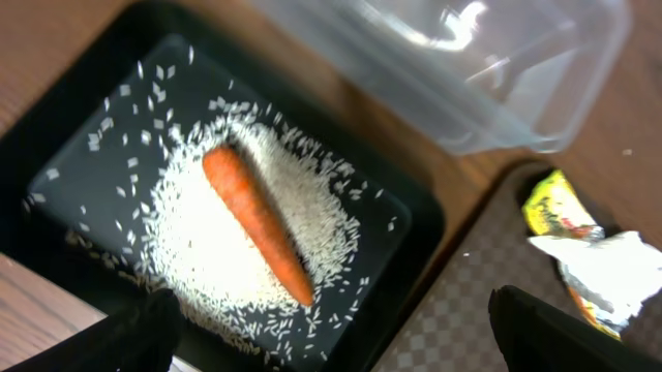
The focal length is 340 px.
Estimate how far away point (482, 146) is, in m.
0.258
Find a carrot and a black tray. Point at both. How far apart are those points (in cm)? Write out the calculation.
Carrot: at (233, 181), depth ≈ 22.9 cm
Black tray: at (37, 144), depth ≈ 21.6 cm
Gap in the image plane ≈ 12.6 cm
Depth gap = 22.9 − 21.6 = 1.3 cm
Total distance = √(gap in the image plane² + depth gap²) = √(12.6² + 1.3²) = 12.7 cm
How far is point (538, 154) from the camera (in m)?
0.323
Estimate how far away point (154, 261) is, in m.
0.241
